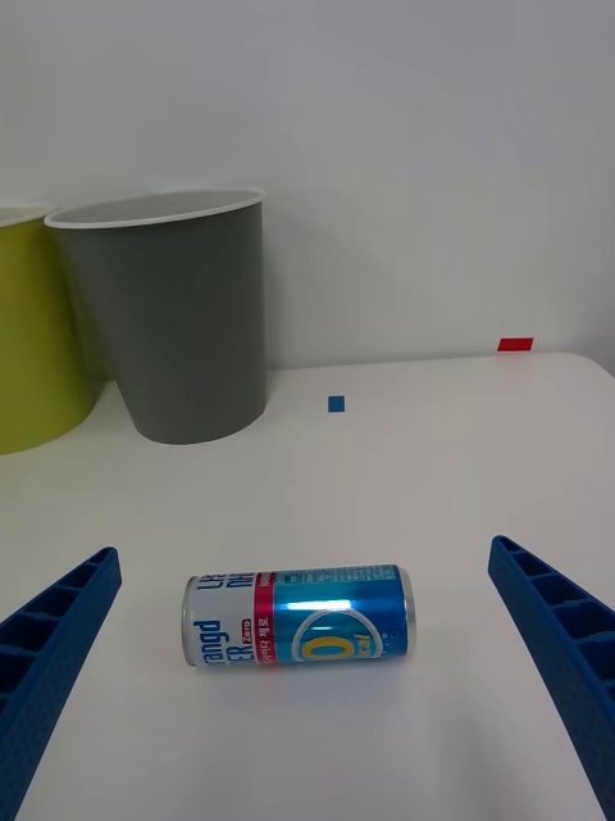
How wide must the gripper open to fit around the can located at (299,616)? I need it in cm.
5.1 centimetres
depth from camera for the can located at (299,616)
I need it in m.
0.286 metres
